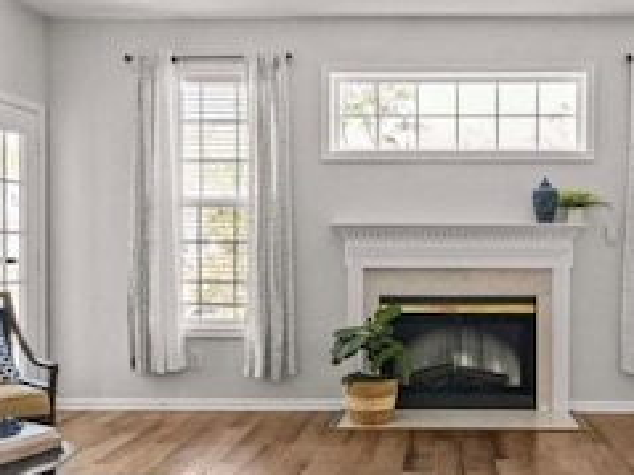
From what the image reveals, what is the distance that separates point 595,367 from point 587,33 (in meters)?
2.31

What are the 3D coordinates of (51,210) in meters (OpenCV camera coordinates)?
(-1.79, -0.18, 6.09)

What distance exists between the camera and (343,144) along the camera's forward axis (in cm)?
580

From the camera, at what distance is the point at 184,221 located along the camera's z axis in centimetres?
597

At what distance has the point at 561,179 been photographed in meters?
5.50

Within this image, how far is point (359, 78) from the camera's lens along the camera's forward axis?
18.9 feet

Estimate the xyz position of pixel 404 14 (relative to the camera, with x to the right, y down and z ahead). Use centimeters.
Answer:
(62, -152, 561)

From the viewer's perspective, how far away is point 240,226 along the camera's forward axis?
5.89 meters

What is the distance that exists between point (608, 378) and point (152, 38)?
13.0 ft

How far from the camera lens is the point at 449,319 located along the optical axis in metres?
5.64

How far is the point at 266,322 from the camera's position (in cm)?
565

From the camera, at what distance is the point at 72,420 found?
5670 mm

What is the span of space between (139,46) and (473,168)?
2.48 meters

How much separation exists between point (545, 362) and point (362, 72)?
7.75 feet

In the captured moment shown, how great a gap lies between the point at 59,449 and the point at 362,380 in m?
2.54

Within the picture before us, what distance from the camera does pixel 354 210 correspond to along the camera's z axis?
572cm

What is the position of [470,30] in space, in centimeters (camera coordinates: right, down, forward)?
(109, -143, 561)

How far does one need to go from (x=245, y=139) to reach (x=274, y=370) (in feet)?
5.31
